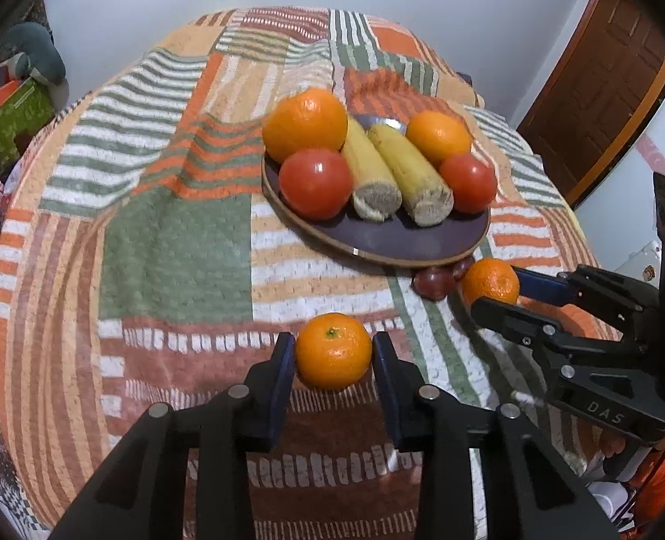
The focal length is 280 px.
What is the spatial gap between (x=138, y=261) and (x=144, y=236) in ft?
0.06

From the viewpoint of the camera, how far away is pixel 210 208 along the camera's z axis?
0.582 feet

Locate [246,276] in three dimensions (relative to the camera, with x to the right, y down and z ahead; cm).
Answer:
(-5.1, 0.4, 15.8)

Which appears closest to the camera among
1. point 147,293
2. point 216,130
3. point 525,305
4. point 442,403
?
point 442,403

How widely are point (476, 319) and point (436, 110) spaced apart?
1.031ft

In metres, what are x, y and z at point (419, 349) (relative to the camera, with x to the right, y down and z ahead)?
(0.049, 0.045, 0.144)

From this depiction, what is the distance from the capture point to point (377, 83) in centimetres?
32.1

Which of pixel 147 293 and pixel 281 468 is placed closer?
pixel 281 468

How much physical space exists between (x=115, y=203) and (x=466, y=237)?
27.6 cm

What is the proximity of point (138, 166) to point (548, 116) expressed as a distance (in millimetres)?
2318

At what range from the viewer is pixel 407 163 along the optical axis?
0.611 feet

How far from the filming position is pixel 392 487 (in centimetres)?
9.8

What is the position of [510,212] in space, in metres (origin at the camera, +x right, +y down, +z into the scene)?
(0.177, -0.058, 0.229)

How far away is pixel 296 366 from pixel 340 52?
19.31 inches

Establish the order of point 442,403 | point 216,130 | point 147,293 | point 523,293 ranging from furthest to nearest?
point 216,130, point 523,293, point 147,293, point 442,403

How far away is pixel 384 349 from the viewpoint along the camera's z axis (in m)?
0.10

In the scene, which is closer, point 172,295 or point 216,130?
point 172,295

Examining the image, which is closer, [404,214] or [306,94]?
[306,94]

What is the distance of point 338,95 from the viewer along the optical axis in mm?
284

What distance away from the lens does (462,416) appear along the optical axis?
0.208ft

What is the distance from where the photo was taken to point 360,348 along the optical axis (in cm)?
10.8

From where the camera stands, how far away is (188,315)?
133 mm

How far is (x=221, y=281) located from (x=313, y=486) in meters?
0.12
